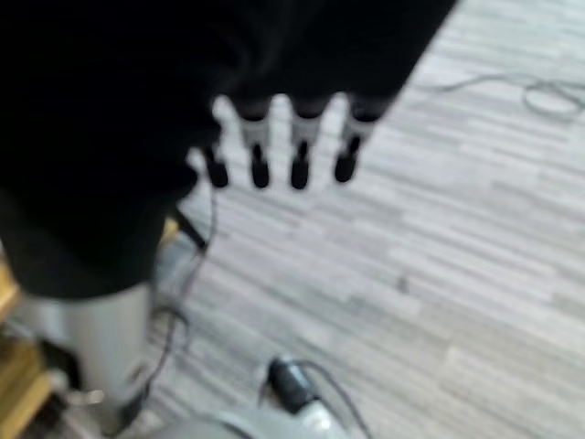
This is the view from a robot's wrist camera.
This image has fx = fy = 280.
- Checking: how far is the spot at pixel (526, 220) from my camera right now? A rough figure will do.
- 57 centimetres
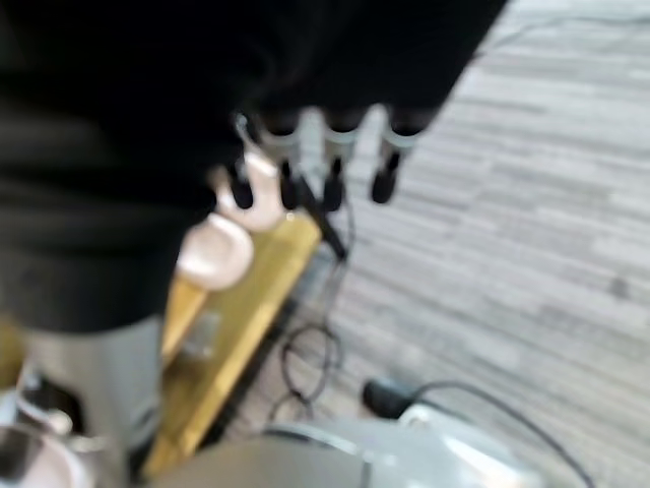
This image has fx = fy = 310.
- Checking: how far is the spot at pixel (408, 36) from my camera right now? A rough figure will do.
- 6 centimetres
